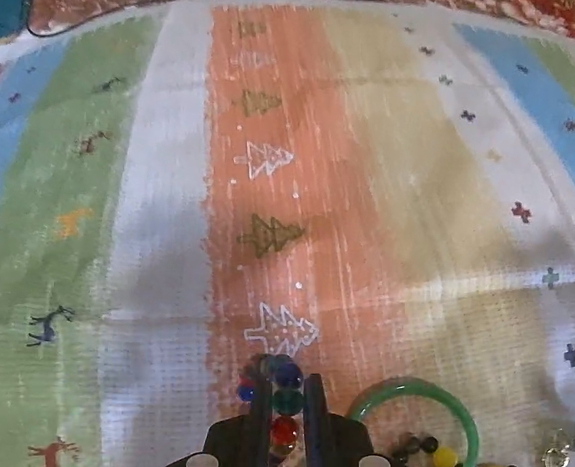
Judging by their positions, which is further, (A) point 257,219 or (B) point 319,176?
(B) point 319,176

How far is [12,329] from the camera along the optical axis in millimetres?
209

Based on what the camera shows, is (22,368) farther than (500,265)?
No

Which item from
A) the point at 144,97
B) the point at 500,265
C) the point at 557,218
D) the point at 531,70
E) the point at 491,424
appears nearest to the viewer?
the point at 491,424

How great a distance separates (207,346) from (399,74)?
0.316m

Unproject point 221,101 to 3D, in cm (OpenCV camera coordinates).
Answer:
(-5.6, -11.5, 33.2)

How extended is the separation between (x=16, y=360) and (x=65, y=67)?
0.339 meters

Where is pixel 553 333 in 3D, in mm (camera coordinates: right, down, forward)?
(177, 60, 219)

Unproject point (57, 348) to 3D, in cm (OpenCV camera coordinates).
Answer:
(-13.8, 6.4, 20.4)

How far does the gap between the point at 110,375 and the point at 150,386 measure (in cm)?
2.5

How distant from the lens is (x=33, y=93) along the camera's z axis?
36.2cm

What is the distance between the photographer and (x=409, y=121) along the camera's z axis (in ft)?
1.074

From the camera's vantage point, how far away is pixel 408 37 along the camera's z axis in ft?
1.395

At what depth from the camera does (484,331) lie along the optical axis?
0.726 feet

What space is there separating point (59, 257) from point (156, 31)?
0.306 metres

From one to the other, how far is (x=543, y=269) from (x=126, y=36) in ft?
1.580

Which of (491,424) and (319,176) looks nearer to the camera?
(491,424)

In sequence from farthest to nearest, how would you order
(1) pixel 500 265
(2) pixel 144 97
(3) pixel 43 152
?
(2) pixel 144 97 → (3) pixel 43 152 → (1) pixel 500 265

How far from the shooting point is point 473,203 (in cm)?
27.6

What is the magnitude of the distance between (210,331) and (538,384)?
203 millimetres

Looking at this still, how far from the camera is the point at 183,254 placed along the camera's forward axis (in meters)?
0.246

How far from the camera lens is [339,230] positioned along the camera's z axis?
0.261 metres

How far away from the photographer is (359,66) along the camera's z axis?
1.227 feet
